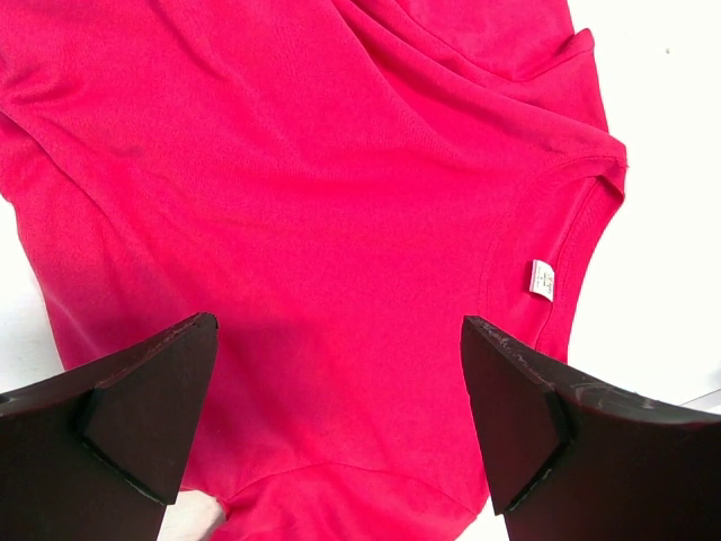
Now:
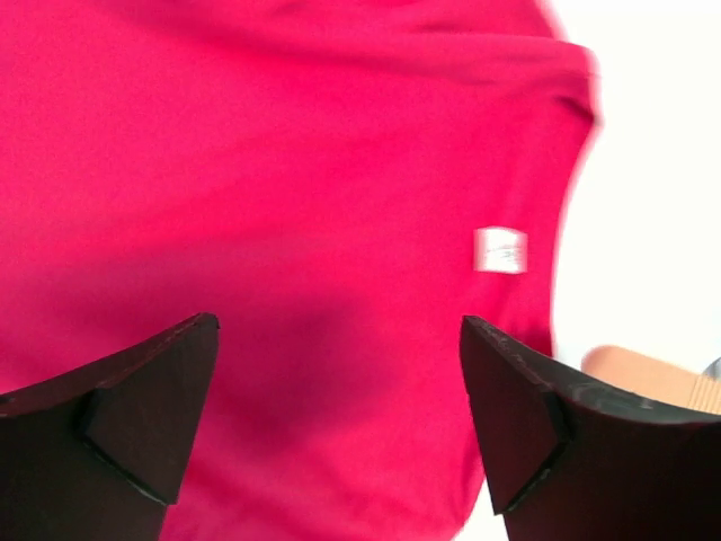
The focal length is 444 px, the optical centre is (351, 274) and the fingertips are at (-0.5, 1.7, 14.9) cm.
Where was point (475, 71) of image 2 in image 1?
[550, 141]
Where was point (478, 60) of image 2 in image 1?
[553, 132]
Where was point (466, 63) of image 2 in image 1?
[545, 134]
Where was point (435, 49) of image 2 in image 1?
[528, 117]
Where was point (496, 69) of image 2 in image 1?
[563, 142]
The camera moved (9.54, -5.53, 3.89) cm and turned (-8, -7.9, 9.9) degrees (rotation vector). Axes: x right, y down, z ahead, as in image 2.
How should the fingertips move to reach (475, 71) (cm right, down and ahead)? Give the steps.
In image 1: (550, 141)
Lens distortion: small
Corrected for the turn = (550, 141) rotated by (8, 7.9, -9.9) degrees = (608, 13)
Disparity in x = 608 - 475 = 133 px
Pixels from centre = 608 - 351 = 257 px
Depth = (focal length * move right - pixels from centre * move ahead) / disparity = (444 * 9.54 - 257 * 3.89) / 133 = (4235.76 - 999.73) / 133 = 3236.03 / 133 = 24.3 cm
Right of the camera ≈ 6.9 cm
Down from the camera ≈ -11.3 cm
From the fingertips = (right, down, depth) - fingertips = (6.9, -11.3, 24.3) - (-0.5, 1.7, 14.9) = (7.4, -13.0, 9.4) cm
Between the fingers? no
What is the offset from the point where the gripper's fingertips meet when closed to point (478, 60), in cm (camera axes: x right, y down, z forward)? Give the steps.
In image 1: (553, 132)
Lens distortion: small
Corrected for the turn = (553, 132) rotated by (8, 7.9, -9.9) degrees = (611, 2)
Disparity in x = 611 - 478 = 133 px
Pixels from centre = 611 - 351 = 260 px
Depth = (focal length * move right - pixels from centre * move ahead) / disparity = (444 * 9.54 - 260 * 3.89) / 133 = (4235.76 - 1011.4) / 133 = 3224.36 / 133 = 24.2 cm
Right of the camera ≈ 7.0 cm
Down from the camera ≈ -11.9 cm
From the fingertips = (right, down, depth) - fingertips = (7.0, -11.9, 24.2) - (-0.5, 1.7, 14.9) = (7.5, -13.6, 9.3) cm
Between the fingers? no
